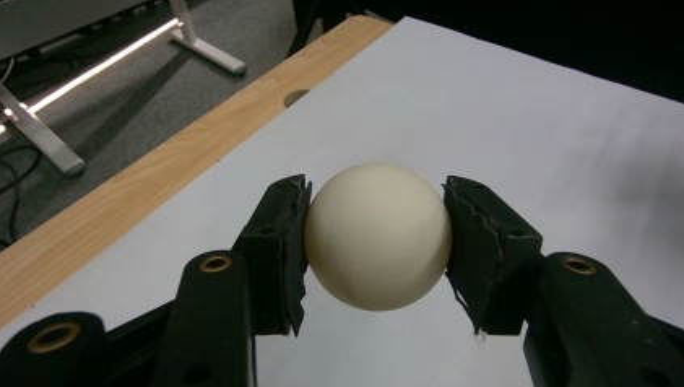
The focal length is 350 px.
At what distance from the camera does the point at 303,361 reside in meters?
0.259

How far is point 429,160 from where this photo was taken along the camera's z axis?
0.382m

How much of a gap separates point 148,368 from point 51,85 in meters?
1.947

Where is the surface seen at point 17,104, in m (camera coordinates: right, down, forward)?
(-1.191, -0.325, 1.289)

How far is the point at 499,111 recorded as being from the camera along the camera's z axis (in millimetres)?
430

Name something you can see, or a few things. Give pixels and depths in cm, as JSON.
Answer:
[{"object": "cream ball", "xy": [377, 236], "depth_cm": 8.7}]

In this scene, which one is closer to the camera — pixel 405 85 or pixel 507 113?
pixel 507 113

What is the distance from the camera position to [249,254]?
0.247ft

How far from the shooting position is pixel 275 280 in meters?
0.077

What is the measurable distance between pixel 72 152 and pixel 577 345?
5.062ft

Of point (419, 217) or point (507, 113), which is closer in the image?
point (419, 217)

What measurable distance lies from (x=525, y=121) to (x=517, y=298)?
15.83 inches

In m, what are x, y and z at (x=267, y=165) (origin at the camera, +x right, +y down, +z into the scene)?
(-0.080, -0.031, 0.379)

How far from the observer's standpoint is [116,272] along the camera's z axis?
30.4 cm

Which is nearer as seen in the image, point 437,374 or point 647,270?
point 437,374

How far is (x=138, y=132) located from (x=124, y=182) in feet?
3.655

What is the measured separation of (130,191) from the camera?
15.17 inches

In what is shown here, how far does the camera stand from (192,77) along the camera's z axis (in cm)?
154.7
